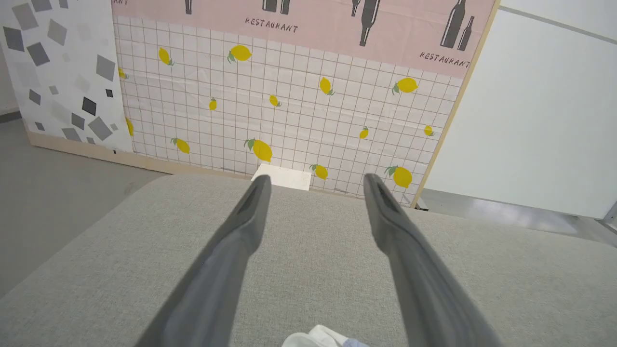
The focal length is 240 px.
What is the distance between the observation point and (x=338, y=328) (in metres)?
0.243

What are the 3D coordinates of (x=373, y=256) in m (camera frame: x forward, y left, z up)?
(0.340, -0.097, -0.133)

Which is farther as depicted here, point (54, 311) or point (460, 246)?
point (460, 246)

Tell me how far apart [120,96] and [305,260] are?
105.5 cm

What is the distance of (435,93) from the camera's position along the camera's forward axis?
32.81 inches

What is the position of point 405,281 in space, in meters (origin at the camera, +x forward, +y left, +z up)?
(0.067, -0.028, -0.034)

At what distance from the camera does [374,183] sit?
99mm

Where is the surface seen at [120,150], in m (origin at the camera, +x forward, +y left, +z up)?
(1.056, 0.854, 0.068)

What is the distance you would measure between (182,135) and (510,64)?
4.541 feet

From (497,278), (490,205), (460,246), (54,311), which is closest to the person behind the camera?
(54,311)

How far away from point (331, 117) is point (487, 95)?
688mm

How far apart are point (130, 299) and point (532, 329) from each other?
46.7 cm

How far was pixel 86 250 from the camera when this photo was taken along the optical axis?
0.292 m

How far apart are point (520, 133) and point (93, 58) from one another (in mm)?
1823

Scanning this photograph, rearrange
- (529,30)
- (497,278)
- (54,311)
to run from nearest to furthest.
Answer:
(54,311) < (497,278) < (529,30)

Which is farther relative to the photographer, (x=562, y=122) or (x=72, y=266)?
(x=562, y=122)

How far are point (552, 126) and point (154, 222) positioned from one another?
151.7 cm

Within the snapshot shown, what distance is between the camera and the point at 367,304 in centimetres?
27.1

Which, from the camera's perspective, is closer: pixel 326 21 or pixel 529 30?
pixel 326 21

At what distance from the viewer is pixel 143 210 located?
374 millimetres

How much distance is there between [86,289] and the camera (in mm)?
244

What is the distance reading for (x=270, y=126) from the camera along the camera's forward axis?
93.5cm

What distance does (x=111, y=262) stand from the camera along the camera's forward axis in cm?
27.9
